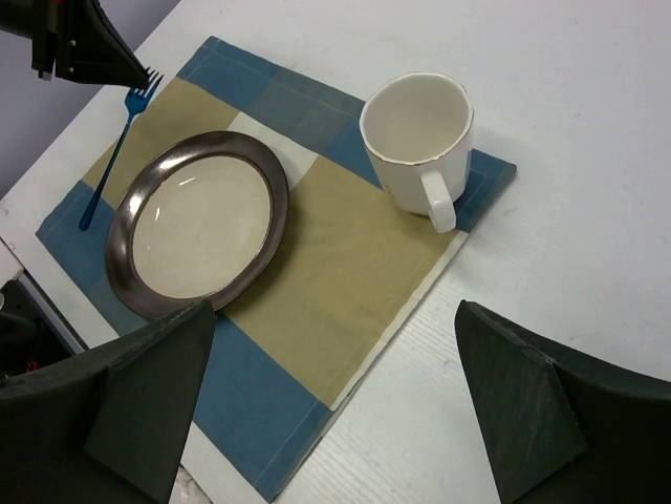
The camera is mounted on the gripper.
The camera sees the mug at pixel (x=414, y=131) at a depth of 35.2 cm.
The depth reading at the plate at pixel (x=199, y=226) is 45.6 cm.
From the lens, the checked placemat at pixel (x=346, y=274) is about 39.2 cm away.
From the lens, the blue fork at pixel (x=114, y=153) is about 54.4 cm away.
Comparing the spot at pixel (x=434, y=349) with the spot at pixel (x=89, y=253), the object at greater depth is the spot at pixel (x=89, y=253).
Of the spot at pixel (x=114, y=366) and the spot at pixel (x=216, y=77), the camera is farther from the spot at pixel (x=216, y=77).
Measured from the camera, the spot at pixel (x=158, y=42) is 63.0 cm away.
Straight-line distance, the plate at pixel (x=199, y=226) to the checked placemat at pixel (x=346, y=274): 17.9 cm.
